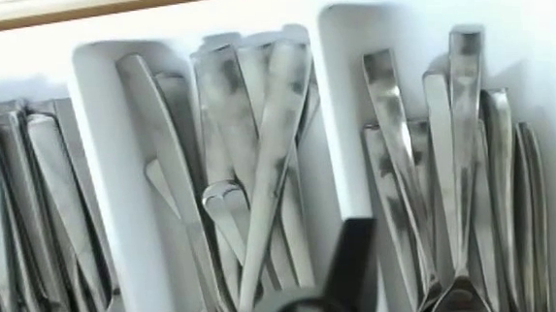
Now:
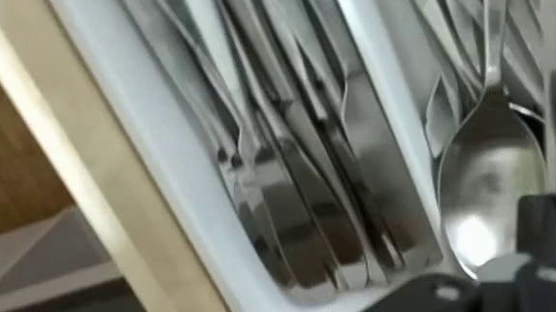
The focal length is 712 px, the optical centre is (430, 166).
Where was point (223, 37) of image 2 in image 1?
[3, 235]
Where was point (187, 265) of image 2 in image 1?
out of view
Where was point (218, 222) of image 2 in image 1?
out of view
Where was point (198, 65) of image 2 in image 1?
out of view
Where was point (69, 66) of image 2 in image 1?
out of view
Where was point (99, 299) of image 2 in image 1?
out of view
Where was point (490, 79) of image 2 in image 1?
out of view
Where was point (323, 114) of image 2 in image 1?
out of view
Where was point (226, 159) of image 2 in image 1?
out of view
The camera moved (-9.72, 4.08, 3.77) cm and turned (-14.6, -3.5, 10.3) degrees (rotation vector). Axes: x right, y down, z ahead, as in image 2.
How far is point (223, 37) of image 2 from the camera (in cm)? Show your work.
In image 1: (3, 235)
Lens distortion: small
Without the rotation = (3, 235) rotated by (14.6, 3.5, -10.3) degrees = (64, 123)
Disparity in x = 64 − 223 = -159 px
Pixels from centre = 64 − 430 = -366 px
Depth = (focal length × move right − pixels from centre × move ahead) / disparity = (712 × (-9.72) − (-366) × 3.77) / (-159) = (-6920.64 − (-1379.82)) / (-159) = -5540.82 / (-159) = 34.8 cm
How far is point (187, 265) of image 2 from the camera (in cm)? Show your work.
In image 1: out of view, so can't triangulate
Depth ≈ 36.2 cm
